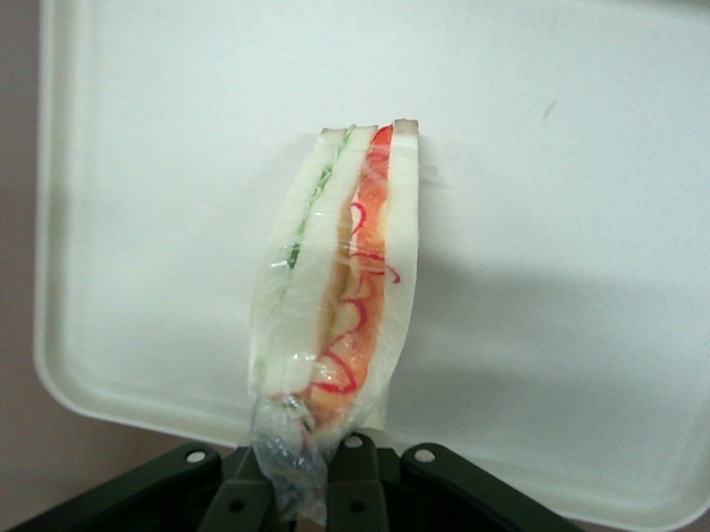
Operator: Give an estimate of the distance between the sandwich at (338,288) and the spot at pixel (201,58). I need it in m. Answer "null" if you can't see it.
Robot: Around 0.154 meters.
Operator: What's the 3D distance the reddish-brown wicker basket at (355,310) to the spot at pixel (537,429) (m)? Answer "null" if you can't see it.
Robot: null
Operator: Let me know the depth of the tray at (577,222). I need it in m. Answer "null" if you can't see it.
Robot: Around 0.216 meters.
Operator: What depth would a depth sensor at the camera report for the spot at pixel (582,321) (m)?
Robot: Around 0.227 meters.
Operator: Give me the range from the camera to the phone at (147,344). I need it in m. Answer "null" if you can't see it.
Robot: null
